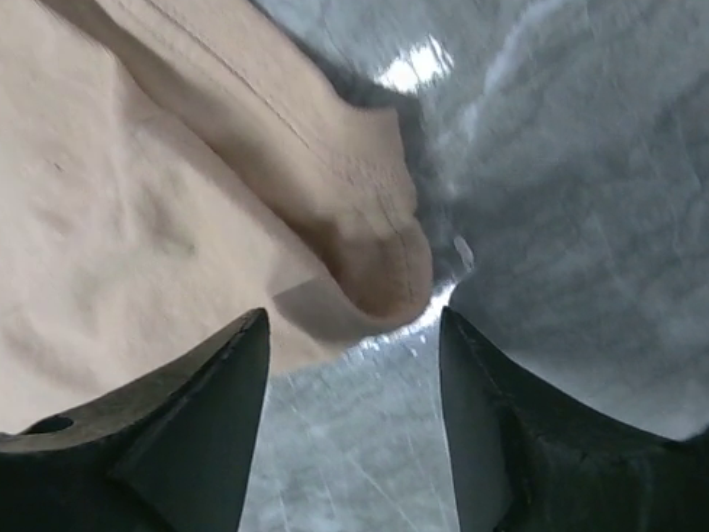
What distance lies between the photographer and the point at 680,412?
0.134m

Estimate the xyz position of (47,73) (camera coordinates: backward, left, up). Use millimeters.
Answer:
(-158, 85, 53)

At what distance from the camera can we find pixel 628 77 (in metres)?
0.110

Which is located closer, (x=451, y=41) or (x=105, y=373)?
(x=451, y=41)

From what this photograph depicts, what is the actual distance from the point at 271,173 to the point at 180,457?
82 mm

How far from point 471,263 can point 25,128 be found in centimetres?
13.6

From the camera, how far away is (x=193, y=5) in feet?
0.469

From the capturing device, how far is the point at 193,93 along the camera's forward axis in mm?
152

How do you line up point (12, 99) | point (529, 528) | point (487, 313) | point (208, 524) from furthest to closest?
1. point (12, 99)
2. point (487, 313)
3. point (208, 524)
4. point (529, 528)

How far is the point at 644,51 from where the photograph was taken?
108 millimetres

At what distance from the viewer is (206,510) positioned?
0.314ft

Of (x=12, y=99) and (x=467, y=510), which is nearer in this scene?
(x=467, y=510)

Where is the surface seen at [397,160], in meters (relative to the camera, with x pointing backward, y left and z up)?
(-0.132, -0.010, 0.025)

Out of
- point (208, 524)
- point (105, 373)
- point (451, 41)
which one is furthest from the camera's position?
point (105, 373)

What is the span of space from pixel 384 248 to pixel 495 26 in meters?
0.057

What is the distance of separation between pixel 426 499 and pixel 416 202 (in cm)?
9.7

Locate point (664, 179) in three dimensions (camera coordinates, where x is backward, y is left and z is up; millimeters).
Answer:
(-115, -64, 18)

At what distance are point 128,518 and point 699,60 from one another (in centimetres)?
12.0

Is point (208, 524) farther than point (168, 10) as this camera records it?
No

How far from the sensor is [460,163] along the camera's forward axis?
13.2 centimetres

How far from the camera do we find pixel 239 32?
5.52 inches

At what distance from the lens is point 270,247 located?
14.2cm

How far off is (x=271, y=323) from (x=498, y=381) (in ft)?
0.256
